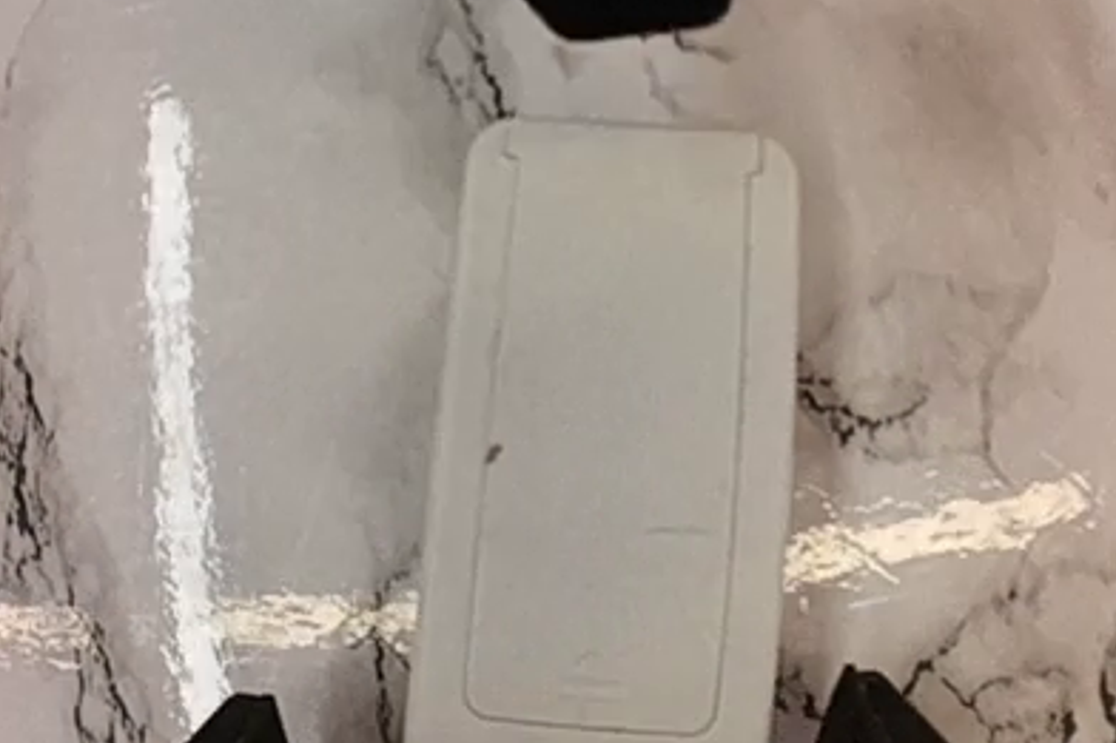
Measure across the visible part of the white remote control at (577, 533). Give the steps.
Real size ~ 3.4 cm
Endpoints: (427, 520), (781, 552)
Size in pixels = sqrt((781 - 427)**2 + (552 - 520)**2) = 355 px
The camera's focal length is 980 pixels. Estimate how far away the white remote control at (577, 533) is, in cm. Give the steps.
Depth = focal length * real size / size in pixels = 980 * 3.4 / 355 = 9.4 cm
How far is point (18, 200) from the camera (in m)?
0.127
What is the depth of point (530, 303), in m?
0.097
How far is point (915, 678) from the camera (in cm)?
10.2
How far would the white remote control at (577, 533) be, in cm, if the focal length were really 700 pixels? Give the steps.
Depth = focal length * real size / size in pixels = 700 * 3.4 / 355 = 6.7 cm
